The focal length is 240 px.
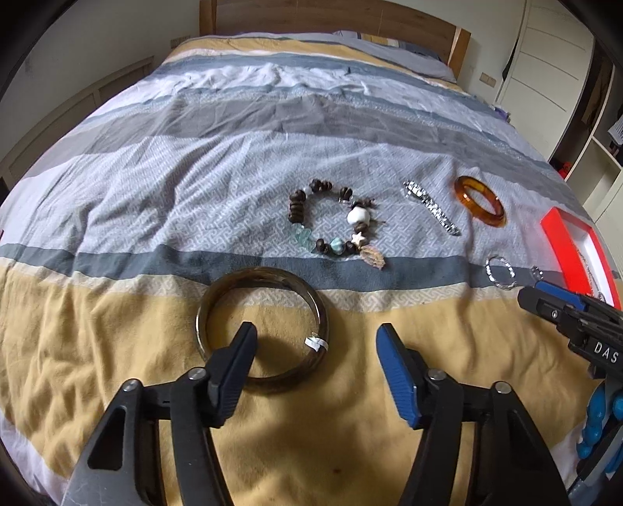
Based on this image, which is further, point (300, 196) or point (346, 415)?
point (300, 196)

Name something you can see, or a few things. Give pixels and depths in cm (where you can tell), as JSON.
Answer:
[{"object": "beaded bracelet", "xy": [331, 222]}, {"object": "striped bedspread", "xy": [156, 187], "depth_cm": 18.0}, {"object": "amber bangle", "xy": [481, 204]}, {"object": "silver watch", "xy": [430, 206], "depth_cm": 20.9}, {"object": "dark bangle", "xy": [263, 327]}]

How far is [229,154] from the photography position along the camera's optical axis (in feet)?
0.711

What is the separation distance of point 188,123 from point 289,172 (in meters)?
0.204

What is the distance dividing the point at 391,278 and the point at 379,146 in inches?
7.50

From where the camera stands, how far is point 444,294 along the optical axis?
0.492ft

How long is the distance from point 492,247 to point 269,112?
33.4 cm

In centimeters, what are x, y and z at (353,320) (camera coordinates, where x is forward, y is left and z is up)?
(14.1, -2.2, -3.4)

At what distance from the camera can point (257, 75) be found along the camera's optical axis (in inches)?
17.81

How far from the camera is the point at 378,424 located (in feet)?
0.337

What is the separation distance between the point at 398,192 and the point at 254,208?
5.26 inches

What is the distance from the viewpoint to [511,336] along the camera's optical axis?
0.137 m

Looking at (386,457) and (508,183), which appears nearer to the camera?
(386,457)

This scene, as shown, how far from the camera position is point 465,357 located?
12.3cm

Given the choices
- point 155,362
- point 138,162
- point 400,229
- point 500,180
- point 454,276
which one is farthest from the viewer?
point 500,180

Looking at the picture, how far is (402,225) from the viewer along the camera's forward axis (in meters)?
0.185

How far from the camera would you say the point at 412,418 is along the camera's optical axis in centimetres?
6.1

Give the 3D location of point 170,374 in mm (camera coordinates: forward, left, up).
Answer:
(103, 79, -59)
